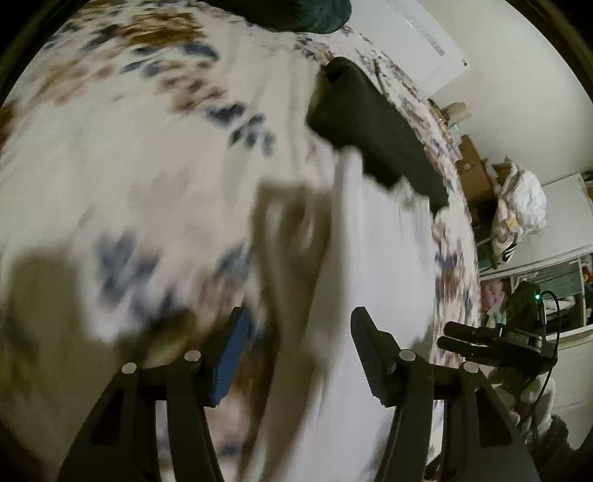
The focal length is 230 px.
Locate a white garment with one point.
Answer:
(374,281)

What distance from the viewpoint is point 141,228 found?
0.124m

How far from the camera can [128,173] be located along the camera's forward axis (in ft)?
0.402

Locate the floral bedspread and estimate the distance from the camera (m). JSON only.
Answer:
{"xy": [129, 156], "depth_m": 0.124}

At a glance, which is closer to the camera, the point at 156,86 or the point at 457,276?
the point at 156,86

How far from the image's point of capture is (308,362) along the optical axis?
15.7 centimetres

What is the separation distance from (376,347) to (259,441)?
13.4 cm

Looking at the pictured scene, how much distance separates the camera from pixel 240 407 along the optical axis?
13.2 cm

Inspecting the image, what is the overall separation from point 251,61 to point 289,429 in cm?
41.1

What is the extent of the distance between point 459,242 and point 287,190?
51.9 cm

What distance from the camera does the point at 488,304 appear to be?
181.3 cm

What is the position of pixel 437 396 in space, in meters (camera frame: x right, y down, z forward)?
(0.052, 0.056, 0.061)

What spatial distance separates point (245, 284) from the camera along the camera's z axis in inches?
6.27

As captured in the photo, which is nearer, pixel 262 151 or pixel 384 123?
pixel 262 151

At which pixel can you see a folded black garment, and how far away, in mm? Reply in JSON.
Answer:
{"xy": [370, 125], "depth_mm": 271}

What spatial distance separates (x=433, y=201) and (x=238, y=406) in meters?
0.384

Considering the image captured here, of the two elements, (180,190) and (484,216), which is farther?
(484,216)

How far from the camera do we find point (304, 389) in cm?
14.9

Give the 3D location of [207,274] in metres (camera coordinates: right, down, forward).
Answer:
(-0.064, 0.016, 0.145)

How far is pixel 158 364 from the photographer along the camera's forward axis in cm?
11.0
